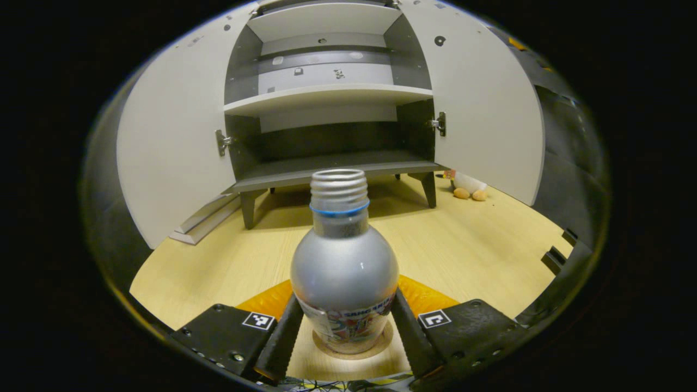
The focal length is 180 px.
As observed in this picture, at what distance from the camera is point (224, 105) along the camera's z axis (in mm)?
234

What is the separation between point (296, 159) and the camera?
47.2 cm

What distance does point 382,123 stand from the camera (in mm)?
514

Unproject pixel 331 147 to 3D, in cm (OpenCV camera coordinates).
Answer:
(-5.4, -18.6, 53.5)

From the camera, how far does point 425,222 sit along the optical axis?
34.0 centimetres

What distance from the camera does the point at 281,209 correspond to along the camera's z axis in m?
0.445

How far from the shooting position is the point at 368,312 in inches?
3.08

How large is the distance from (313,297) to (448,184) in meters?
0.581

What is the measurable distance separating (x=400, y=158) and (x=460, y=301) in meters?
0.359

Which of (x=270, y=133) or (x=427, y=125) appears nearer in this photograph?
(x=427, y=125)

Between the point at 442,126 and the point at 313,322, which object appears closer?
the point at 313,322

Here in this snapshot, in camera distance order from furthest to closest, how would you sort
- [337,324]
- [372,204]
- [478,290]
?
[372,204] > [478,290] > [337,324]

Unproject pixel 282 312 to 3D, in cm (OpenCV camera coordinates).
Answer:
(-4.1, 8.0, 8.1)

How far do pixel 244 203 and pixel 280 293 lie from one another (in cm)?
30.1

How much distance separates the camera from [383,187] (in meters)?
0.531

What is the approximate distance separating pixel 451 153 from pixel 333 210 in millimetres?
302

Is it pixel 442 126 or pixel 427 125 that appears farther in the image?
pixel 427 125

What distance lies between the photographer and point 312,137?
0.512 m

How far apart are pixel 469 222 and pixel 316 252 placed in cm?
36.6

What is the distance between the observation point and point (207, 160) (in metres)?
0.209

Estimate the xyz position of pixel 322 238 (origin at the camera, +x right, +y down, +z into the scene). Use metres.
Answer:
(-0.013, 0.023, 0.088)

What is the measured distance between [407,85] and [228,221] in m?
0.682

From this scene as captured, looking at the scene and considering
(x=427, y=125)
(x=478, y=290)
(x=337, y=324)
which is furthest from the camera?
(x=427, y=125)
